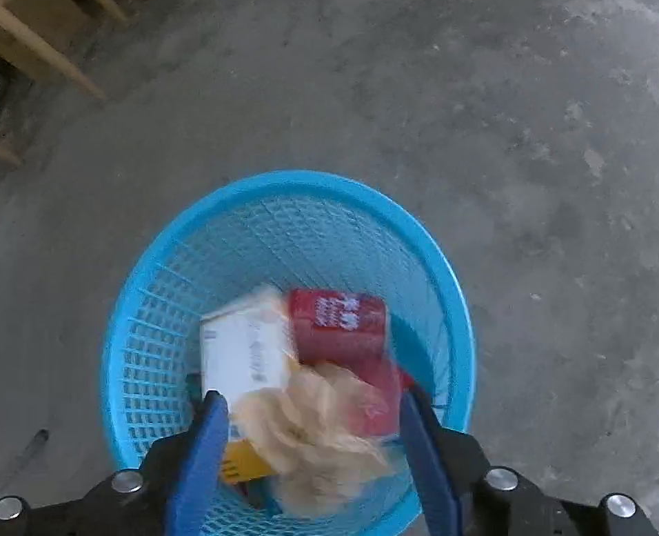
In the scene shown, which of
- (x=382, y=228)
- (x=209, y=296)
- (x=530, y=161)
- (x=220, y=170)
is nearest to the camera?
(x=382, y=228)

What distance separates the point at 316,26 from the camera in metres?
0.630

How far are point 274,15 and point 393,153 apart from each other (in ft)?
1.382

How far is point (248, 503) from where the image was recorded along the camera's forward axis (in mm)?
271

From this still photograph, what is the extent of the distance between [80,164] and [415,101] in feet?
2.155

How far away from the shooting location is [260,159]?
1.856ft

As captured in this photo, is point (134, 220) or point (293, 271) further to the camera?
point (134, 220)

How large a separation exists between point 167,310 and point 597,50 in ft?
2.033

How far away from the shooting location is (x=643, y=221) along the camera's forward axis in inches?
14.41

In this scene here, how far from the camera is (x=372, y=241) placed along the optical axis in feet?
0.900

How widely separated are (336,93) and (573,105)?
31.9 cm

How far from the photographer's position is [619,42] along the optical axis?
0.439 metres

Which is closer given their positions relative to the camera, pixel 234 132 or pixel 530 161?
pixel 530 161

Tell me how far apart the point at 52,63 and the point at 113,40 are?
0.332 m

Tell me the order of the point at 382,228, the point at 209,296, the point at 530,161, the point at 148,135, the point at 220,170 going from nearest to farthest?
the point at 382,228
the point at 209,296
the point at 530,161
the point at 220,170
the point at 148,135

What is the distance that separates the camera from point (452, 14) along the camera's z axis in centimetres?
54.6

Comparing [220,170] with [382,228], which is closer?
[382,228]

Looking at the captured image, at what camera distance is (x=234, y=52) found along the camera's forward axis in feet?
2.229

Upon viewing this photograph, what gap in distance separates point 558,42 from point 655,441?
509mm

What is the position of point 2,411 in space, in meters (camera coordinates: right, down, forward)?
(-0.641, 0.271, 0.614)

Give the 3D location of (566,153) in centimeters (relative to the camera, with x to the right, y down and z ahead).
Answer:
(27.1, -13.4, 42.1)

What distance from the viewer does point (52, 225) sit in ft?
2.358

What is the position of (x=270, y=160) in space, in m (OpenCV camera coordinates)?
(-0.078, -0.146, 0.558)
